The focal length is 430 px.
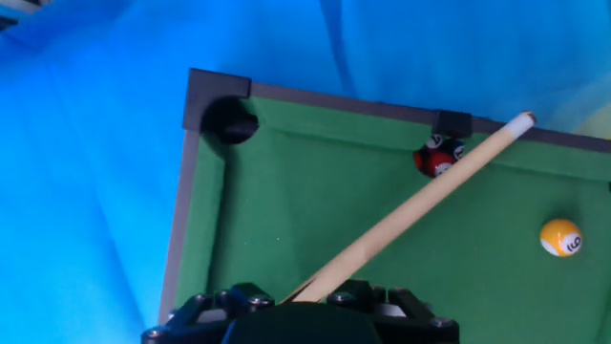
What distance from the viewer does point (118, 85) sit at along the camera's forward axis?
338mm

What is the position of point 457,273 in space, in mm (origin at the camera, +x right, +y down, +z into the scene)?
(109, 77, 315)

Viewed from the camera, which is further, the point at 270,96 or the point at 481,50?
the point at 481,50

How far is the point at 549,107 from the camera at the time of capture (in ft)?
1.179

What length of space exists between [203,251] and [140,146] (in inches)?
4.47

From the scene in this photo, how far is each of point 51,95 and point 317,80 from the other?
208 millimetres

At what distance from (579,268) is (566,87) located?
147 millimetres

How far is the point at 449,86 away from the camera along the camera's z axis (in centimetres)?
35.2

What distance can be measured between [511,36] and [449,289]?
0.677 ft

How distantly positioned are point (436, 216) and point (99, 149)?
264mm

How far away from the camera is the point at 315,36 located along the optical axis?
1.119ft

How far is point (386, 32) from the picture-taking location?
13.55 inches

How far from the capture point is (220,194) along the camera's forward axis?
0.285 metres

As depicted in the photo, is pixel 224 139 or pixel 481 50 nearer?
pixel 224 139

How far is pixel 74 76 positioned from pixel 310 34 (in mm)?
186

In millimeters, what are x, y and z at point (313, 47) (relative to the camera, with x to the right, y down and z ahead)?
(4, -96, 342)

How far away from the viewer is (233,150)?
0.970ft

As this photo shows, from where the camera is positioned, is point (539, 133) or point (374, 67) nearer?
point (539, 133)

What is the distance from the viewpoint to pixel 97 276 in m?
0.357

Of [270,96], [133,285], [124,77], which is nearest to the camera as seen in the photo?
[270,96]

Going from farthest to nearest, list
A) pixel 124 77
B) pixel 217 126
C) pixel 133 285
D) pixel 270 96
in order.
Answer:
1. pixel 133 285
2. pixel 124 77
3. pixel 217 126
4. pixel 270 96

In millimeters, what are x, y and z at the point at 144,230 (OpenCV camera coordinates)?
(-134, 51, 354)

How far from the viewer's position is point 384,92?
35.0cm
